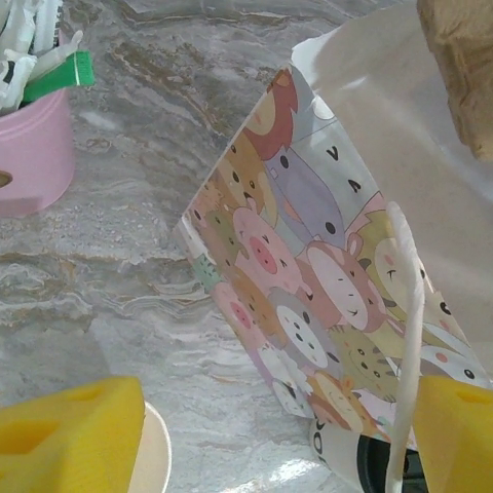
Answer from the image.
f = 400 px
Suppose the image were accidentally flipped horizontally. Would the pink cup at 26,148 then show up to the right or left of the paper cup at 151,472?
right
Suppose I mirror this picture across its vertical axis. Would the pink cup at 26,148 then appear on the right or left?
right
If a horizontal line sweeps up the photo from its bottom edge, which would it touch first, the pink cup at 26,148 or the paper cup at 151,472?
the paper cup
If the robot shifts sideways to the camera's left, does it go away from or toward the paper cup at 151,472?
toward
